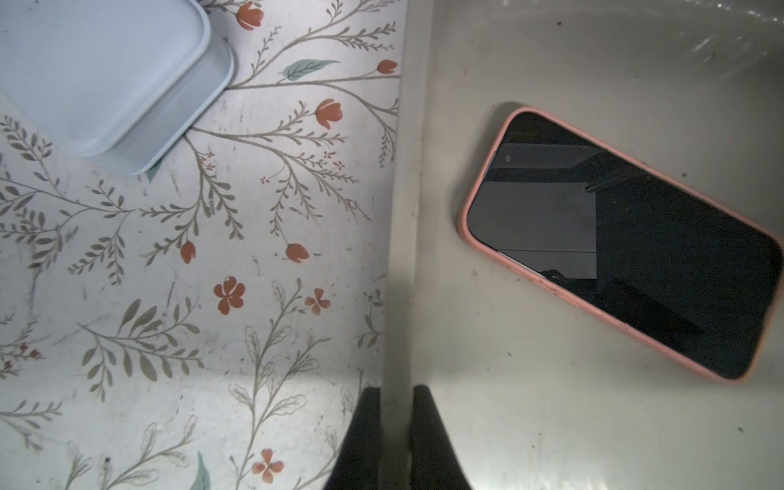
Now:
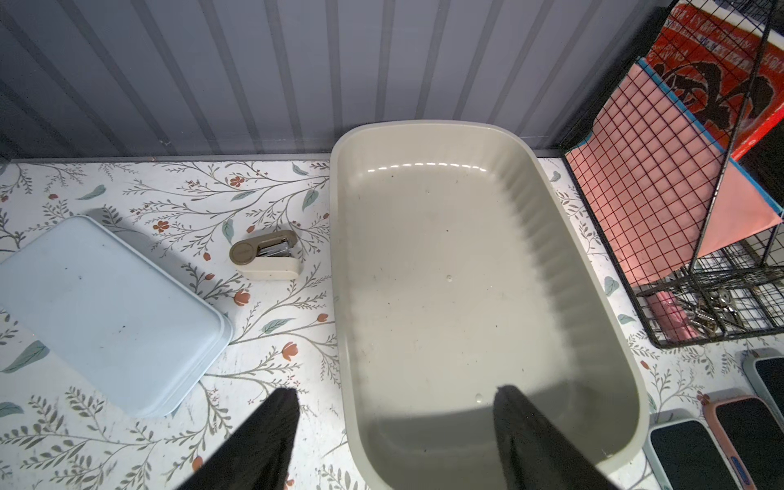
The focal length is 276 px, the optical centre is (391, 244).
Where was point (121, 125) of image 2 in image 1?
out of view
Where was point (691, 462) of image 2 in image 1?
out of view
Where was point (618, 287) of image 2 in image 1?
out of view
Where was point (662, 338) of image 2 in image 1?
out of view
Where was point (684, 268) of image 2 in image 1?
out of view
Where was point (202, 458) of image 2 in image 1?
[195, 246]
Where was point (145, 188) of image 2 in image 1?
out of view
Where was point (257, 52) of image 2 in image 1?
out of view
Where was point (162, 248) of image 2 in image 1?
out of view
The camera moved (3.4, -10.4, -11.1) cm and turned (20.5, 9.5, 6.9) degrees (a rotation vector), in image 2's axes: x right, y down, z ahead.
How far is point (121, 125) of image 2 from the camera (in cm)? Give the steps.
Match in image 1: out of view, so can't triangulate
Depth by eye ≈ 33.9 cm
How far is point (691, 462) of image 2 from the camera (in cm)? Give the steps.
Match in image 1: out of view, so can't triangulate
Depth by eye ≈ 26.3 cm
